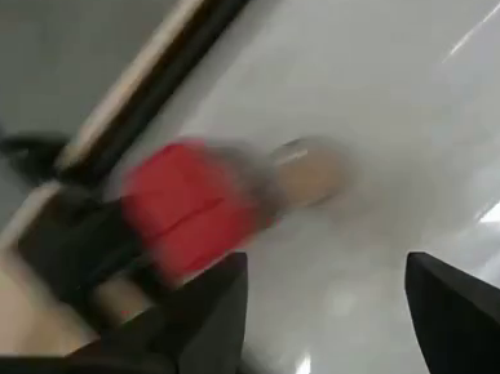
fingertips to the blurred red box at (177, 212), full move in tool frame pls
It's 6.9 cm left, 2.7 cm down and 10.6 cm forward.
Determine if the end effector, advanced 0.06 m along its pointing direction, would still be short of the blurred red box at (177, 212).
yes
